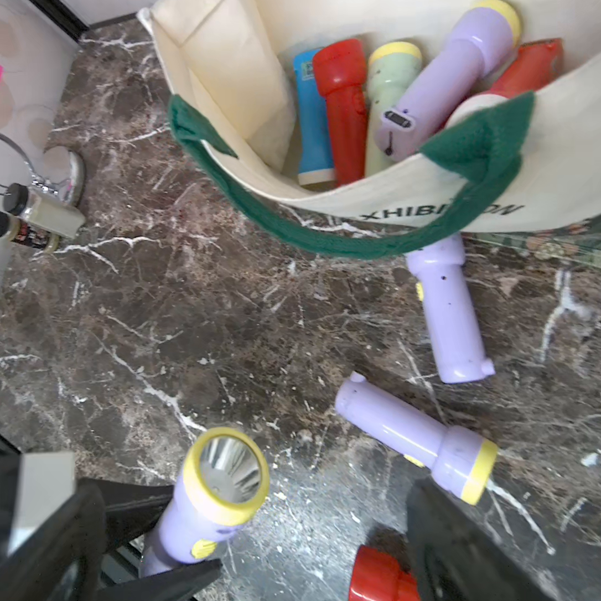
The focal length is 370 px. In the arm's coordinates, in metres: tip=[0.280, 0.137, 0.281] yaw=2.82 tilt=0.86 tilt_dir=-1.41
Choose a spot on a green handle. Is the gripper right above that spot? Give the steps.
Green handle: at (475, 148)
Spot straight below the gripper: (399, 437)
Gap right in the picture ≈ 0.064 m
Gap up in the picture ≈ 0.107 m
Picture right, in the arm's axes = (cos(yaw), sin(yaw)) = (cos(2.82), sin(2.82)) = (-0.949, 0.316)
Picture up, in the arm's axes = (-sin(yaw), cos(yaw)) = (-0.316, -0.949)
Move = gap right × picture right + gap up × picture up = 0.064 × (-0.949, 0.316) + 0.107 × (-0.316, -0.949) = (-0.095, -0.081) m
Target = tip + move = (0.280, 0.137) + (-0.095, -0.081) = (0.185, 0.056) m
Distance to move = √((-0.095)² + (-0.081)²) = 0.125 m
Lined up (within 0.02 m)? 0.125 ≥ 0.02, so no
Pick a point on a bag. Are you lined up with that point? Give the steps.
Bag: at (597, 145)
Spot straight below the gripper: (399, 437)
Gap right in the picture ≈ 0.111 m
Gap up in the picture ≈ 0.120 m
Picture right, in the arm's axes = (cos(yaw), sin(yaw)) = (cos(2.82), sin(2.82)) = (-0.949, 0.316)
Picture up, in the arm's axes = (-sin(yaw), cos(yaw)) = (-0.316, -0.949)
Move = gap right × picture right + gap up × picture up = 0.111 × (-0.949, 0.316) + 0.120 × (-0.316, -0.949) = (-0.143, -0.079) m
Target = tip + move = (0.280, 0.137) + (-0.143, -0.079) = (0.137, 0.058) m
Distance to move = √((-0.143)² + (-0.079)²) = 0.163 m
Lined up (within 0.02 m)? 0.163 ≥ 0.02, so no
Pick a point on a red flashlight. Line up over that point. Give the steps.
Red flashlight: at (339, 62)
Spot straight below the gripper: (399, 437)
Gap right in the picture ≈ -0.012 m
Gap up in the picture ≈ 0.286 m
Picture right, in the arm's axes = (cos(yaw), sin(yaw)) = (cos(2.82), sin(2.82)) = (-0.949, 0.316)
Picture up, in the arm's axes = (-sin(yaw), cos(yaw)) = (-0.316, -0.949)
Move = gap right × picture right + gap up × picture up = -0.012 × (-0.949, 0.316) + 0.286 × (-0.316, -0.949) = (-0.079, -0.275) m
Target = tip + move = (0.280, 0.137) + (-0.079, -0.275) = (0.201, -0.138) m
Distance to move = √((-0.079)² + (-0.275)²) = 0.286 m
Lined up already (within 0.02 m)? 0.286 ≥ 0.02, so no
